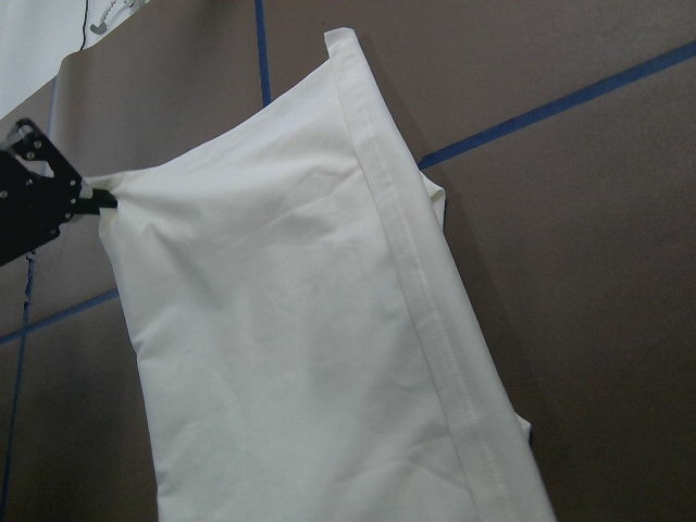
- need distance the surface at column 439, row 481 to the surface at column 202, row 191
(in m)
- 0.308 m
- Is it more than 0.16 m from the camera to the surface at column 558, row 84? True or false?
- true
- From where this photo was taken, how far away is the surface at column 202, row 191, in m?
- 0.451 m
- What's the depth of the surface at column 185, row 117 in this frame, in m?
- 0.554 m
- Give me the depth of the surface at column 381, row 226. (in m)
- 0.355 m
